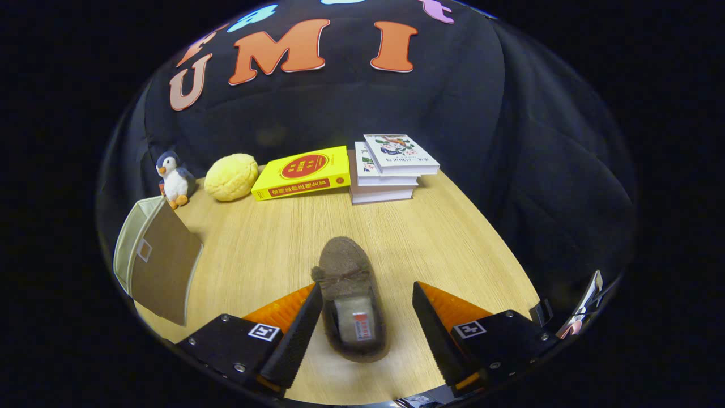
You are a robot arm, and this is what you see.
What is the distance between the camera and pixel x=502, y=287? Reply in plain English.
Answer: 25.7 centimeters.
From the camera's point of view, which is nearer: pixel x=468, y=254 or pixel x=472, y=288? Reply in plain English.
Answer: Pixel x=472, y=288, I think.
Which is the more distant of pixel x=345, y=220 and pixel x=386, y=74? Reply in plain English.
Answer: Pixel x=386, y=74 is the farther one.
